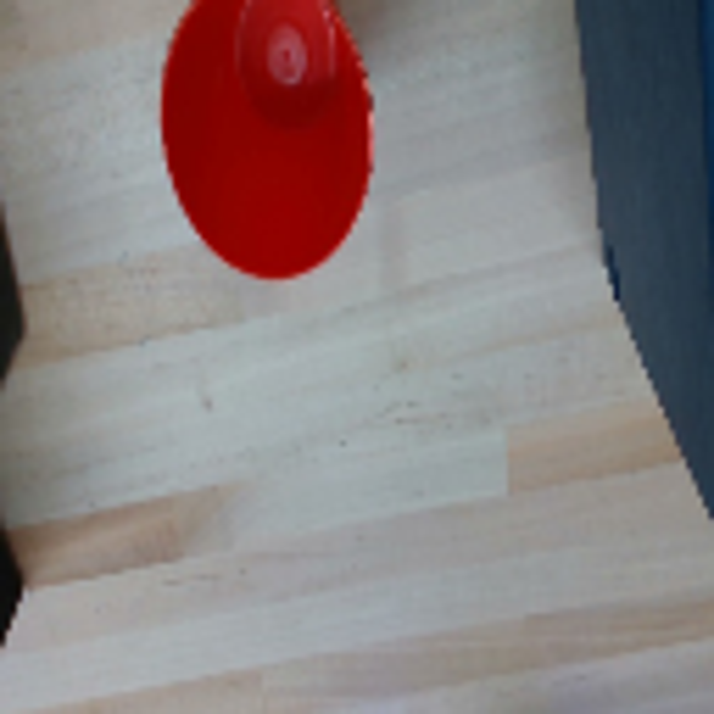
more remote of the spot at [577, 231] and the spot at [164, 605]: The spot at [164, 605]
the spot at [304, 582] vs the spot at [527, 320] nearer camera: The spot at [527, 320]
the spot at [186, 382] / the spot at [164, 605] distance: 12 cm
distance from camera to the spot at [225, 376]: 38 cm
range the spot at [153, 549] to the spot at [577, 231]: 28 cm
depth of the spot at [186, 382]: 38 cm
